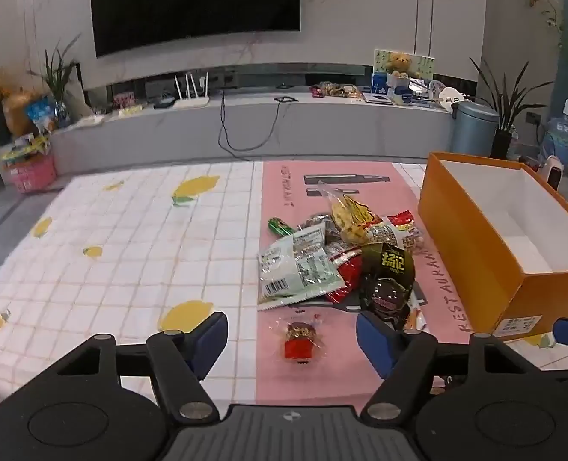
does the point at (317, 426) exceed 1 inch in distance from the camera
(yes/no)
Yes.
Length of the straight line joining the point at (179, 22) and the point at (317, 426), in inches? Leave out the unit.
71.8
Is the point at (142, 83) more than 100 inches from where the picture was taken? (yes/no)
No.
Which is at a greater distance from the camera, the point at (242, 249) or the point at (401, 252)?
point at (242, 249)
The point at (242, 249) is how far from the point at (142, 83), in inches? Leave out the unit.
67.6
what is distance of the point at (504, 21) to the camera
Measure in inches. Leave out the unit.
52.3
